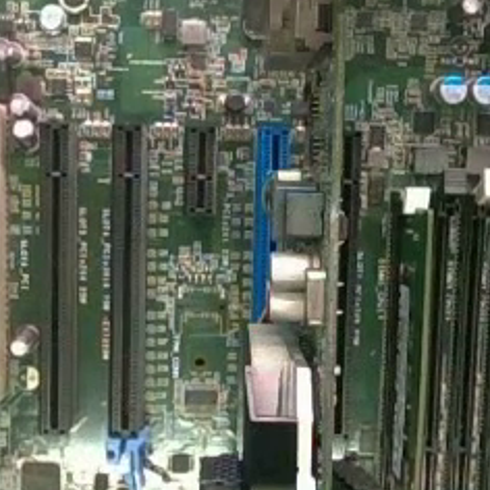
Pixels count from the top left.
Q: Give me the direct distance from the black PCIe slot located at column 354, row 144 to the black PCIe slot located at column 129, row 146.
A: Best guess: 6.3 centimeters.
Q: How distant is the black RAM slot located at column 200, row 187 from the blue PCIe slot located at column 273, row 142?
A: 2.4 centimeters
